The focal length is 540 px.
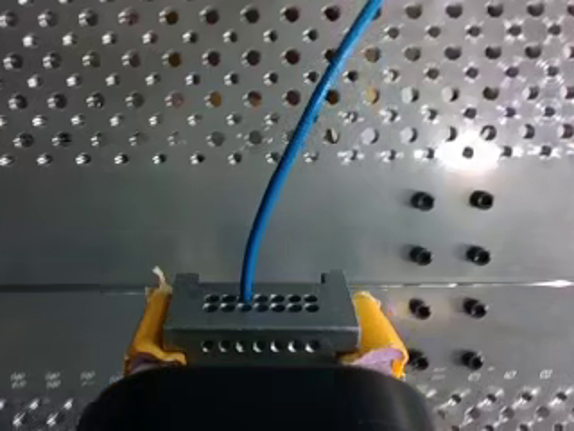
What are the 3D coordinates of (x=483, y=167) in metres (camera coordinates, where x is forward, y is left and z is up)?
(0.291, -0.102, 0.025)

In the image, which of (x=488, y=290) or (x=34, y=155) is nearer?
(x=34, y=155)

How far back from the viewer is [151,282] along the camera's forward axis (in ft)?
0.958

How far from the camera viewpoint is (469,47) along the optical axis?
27.9 cm

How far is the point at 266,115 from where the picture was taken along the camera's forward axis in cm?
28.0

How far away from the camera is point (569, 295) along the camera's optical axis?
0.305m

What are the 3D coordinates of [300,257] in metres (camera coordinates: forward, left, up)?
(0.294, -0.007, -0.023)

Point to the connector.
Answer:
(260, 315)

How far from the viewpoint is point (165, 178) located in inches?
11.12

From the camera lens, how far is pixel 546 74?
0.284 metres

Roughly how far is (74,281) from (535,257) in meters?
0.251

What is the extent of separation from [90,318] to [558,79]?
0.907ft

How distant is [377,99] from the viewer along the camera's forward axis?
0.923 ft

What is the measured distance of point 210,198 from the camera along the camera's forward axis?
0.286 meters

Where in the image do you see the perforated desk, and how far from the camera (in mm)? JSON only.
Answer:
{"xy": [6, 99], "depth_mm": 271}

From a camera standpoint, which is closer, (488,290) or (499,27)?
(499,27)

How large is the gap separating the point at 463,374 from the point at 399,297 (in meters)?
0.060

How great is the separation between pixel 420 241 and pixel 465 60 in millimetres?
95

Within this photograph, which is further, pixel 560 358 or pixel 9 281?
pixel 560 358

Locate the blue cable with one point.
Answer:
(293, 151)
